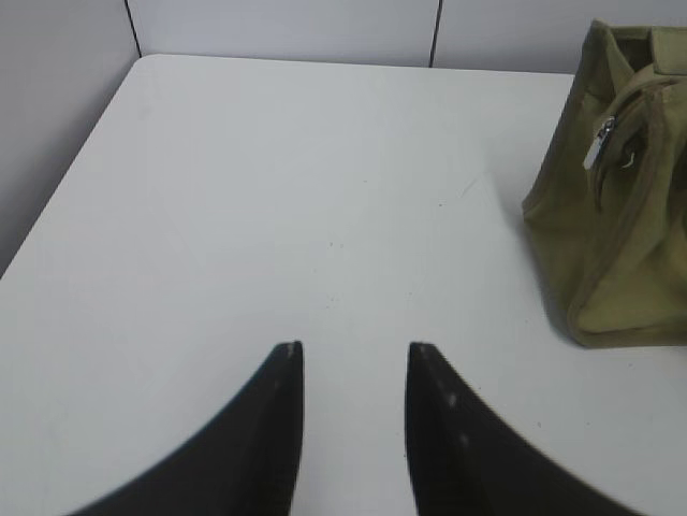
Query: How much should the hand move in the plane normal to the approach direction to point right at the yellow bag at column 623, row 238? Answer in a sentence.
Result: The sideways and vertical offset from the gripper's axis to the yellow bag at column 623, row 238 is 17.1 centimetres right and 4.1 centimetres down.
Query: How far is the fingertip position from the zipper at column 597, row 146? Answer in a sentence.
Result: The gap from the gripper tips to the zipper at column 597, row 146 is around 29.4 centimetres.
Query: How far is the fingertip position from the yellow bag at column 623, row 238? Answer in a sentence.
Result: The gap from the gripper tips to the yellow bag at column 623, row 238 is around 27.7 centimetres.
